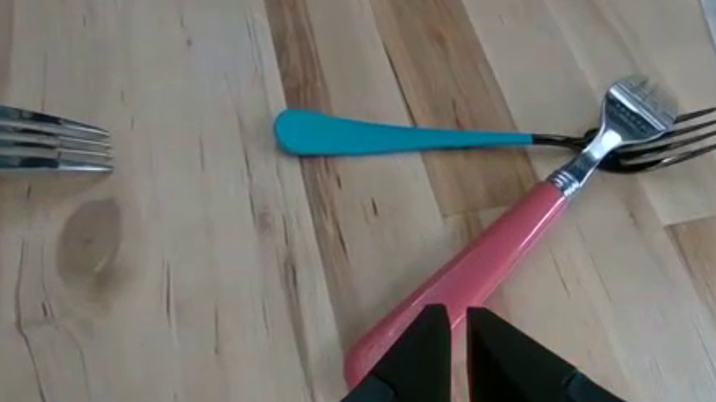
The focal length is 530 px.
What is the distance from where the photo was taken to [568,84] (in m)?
0.23

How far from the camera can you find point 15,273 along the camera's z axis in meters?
0.16

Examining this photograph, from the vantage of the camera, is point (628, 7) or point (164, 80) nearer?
point (164, 80)

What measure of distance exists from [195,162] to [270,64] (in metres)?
0.05

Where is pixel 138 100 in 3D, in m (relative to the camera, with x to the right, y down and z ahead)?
(-0.075, -0.034, 0.195)

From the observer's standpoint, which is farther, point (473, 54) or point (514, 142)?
point (473, 54)

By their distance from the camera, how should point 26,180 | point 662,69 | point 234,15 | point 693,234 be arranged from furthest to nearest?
point 662,69
point 234,15
point 693,234
point 26,180

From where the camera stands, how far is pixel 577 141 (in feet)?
0.68

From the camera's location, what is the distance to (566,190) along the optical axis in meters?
0.18

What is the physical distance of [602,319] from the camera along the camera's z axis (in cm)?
17.3

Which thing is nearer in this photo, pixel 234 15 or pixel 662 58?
pixel 234 15

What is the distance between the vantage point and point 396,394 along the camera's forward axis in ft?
0.22

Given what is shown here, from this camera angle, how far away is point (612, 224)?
194 mm

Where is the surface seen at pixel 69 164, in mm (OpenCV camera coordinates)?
(-88, -11, 174)

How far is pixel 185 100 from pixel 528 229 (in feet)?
0.42

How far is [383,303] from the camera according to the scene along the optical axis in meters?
0.17

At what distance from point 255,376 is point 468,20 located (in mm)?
176

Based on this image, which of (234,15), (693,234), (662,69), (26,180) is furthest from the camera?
(662,69)

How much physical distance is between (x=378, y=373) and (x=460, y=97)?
162mm

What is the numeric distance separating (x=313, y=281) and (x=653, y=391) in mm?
117

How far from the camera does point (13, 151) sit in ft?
0.55

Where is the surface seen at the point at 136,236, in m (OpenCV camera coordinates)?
(-0.067, 0.011, 0.170)

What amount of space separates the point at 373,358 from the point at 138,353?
0.07m
